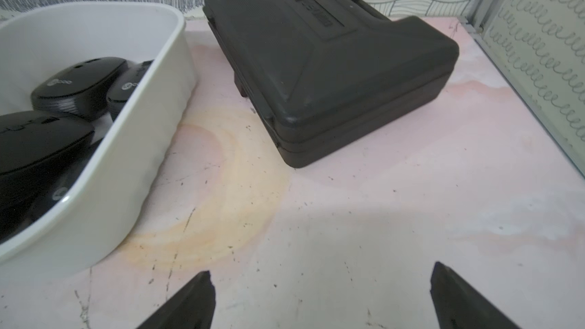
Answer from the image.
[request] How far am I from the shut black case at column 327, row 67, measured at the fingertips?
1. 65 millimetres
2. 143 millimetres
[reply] 2
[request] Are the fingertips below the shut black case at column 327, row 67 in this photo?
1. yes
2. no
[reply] 1
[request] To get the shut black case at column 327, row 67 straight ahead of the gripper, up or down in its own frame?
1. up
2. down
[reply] 1
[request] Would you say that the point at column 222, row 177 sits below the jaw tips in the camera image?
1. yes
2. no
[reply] 2
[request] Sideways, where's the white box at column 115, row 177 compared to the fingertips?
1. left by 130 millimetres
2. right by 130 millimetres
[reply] 1
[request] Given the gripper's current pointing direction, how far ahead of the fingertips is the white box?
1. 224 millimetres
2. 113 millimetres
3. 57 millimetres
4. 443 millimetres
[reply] 3
